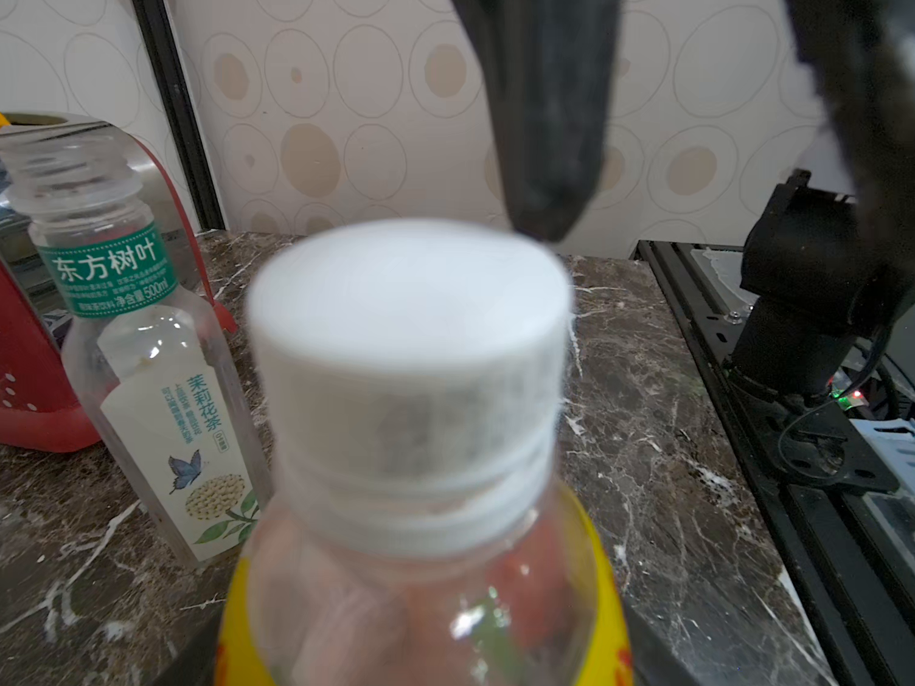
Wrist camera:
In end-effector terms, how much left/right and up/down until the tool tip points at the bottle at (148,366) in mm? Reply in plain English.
113 millimeters left and 6 millimeters up in the gripper's own frame.
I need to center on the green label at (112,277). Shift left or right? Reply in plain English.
Left.
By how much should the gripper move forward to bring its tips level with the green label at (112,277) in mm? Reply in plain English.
The green label at (112,277) is 88 millimeters ahead.
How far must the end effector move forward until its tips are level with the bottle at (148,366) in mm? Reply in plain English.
The bottle at (148,366): 85 millimeters.
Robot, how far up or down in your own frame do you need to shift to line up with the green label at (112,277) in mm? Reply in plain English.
Looks like 40 millimeters up.
